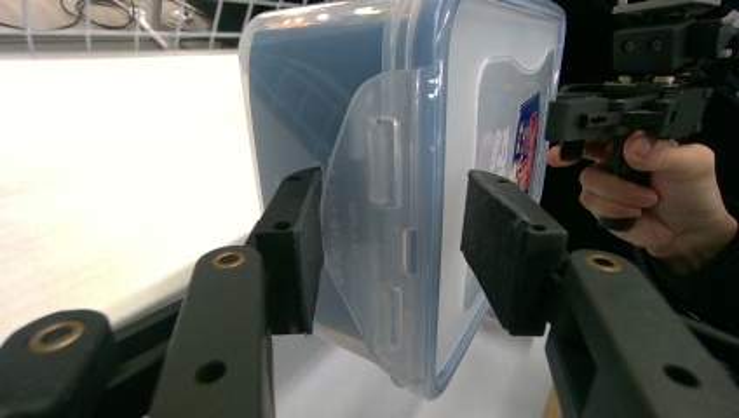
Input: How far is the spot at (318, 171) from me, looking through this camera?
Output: About 5 inches.
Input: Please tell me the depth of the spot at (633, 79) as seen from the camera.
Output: About 11 inches.
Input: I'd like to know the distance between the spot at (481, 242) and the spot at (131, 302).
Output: About 12 inches.
